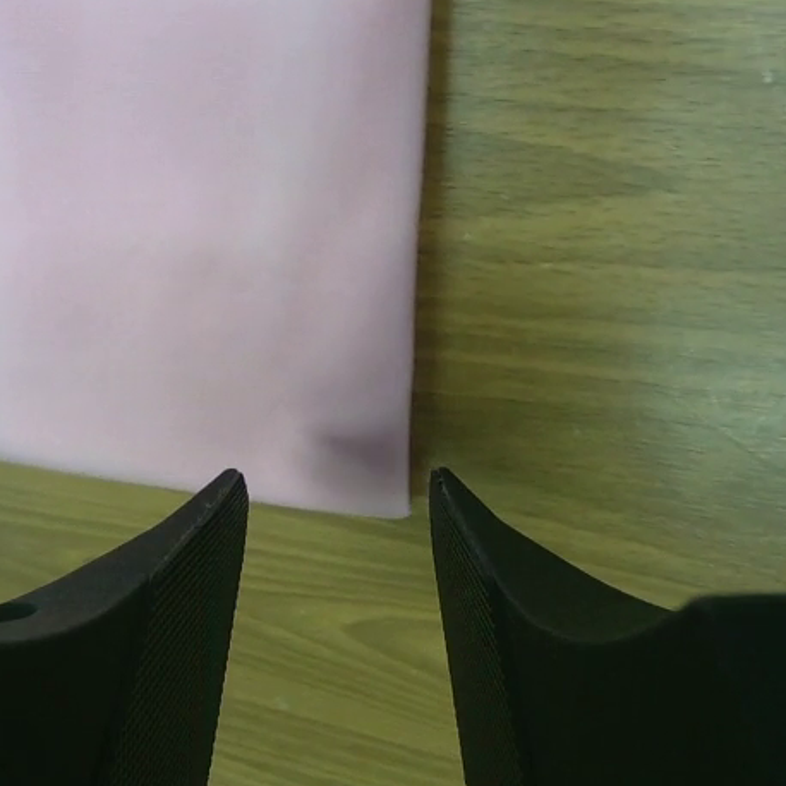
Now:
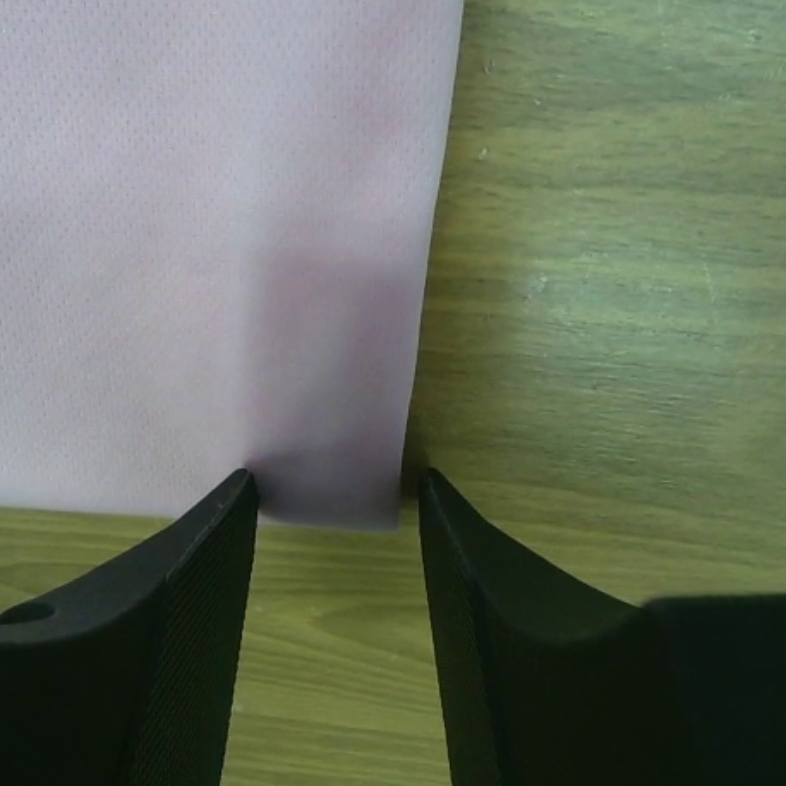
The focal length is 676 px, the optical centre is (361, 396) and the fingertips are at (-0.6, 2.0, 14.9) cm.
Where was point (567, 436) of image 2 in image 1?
[552, 473]
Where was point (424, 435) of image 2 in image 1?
[426, 452]
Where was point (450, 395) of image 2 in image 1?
[447, 431]
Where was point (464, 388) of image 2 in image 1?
[459, 425]
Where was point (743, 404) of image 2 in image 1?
[709, 451]
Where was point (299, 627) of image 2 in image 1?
[331, 632]
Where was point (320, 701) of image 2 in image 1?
[350, 707]
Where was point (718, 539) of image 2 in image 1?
[702, 581]
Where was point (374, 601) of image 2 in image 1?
[394, 613]
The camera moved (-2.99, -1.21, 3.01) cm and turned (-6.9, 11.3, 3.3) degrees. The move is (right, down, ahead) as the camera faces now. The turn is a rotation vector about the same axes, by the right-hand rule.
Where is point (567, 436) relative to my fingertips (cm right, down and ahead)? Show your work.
Match in image 1: (552, 473)
Lens distortion: small
With the camera's turn undone = (552, 473) rotated by (6.9, -11.3, -3.3) degrees = (415, 383)
Shift in x = 415 − 567 = -152 px
Pixels from centre = 415 − 361 = 54 px
Depth = (focal length × move right − pixels from centre × move ahead) ÷ shift = (676 × (-2.99) − 54 × 3.01) ÷ (-152) = (-2021.24 − 162.54) ÷ (-152) = -2183.78 ÷ (-152) = 14.4 cm
Right of the camera = (x − centre x) × depth ÷ focal length = (567 − 361) × 14.4 ÷ 676 = 4.4 cm
Down from the camera = (y − centre y) × depth ÷ focal length = (436 − 396) × 14.4 ÷ 676 = 0.9 cm
Offset = (right, down, depth) − fingertips = (4.4, 0.9, 14.4) − (-0.6, 2.0, 14.9) = (5.0, -1.1, -0.5) cm
If I closed now, would that point be between the fingertips? maybe
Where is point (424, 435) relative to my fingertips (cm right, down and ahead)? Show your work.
Match in image 1: (426, 452)
Lens distortion: small
With the camera's turn undone = (426, 452) rotated by (6.9, -11.3, -3.3) degrees = (293, 370)
Shift in x = 293 − 424 = -131 px
Pixels from centre = 293 − 361 = -68 px
Depth = (focal length × move right − pixels from centre × move ahead) ÷ shift = (676 × (-2.99) − (-68) × 3.01) ÷ (-131) = (-2021.24 − (-204.68)) ÷ (-131) = -1816.56 ÷ (-131) = 13.9 cm
Right of the camera = (x − centre x) × depth ÷ focal length = (424 − 361) × 13.9 ÷ 676 = 1.3 cm
Down from the camera = (y − centre y) × depth ÷ focal length = (435 − 396) × 13.9 ÷ 676 = 0.8 cm
Offset = (right, down, depth) − fingertips = (1.3, 0.8, 13.9) − (-0.6, 2.0, 14.9) = (1.9, -1.2, -1.0) cm
If I closed now, would that point be between the fingertips? maybe
